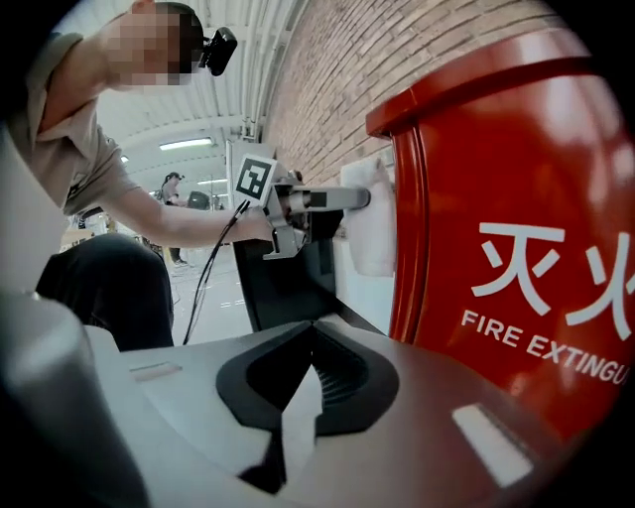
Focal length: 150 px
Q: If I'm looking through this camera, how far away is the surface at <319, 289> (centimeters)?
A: 63.7 centimeters.
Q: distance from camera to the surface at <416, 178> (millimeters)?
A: 89 millimeters.
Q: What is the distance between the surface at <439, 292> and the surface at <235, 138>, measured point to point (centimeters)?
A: 447.0 centimeters.
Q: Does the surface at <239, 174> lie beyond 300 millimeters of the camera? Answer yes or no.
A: No.
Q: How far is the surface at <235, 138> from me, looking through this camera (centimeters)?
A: 295.1 centimeters.
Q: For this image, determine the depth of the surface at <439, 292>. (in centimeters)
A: 8.4 centimeters.
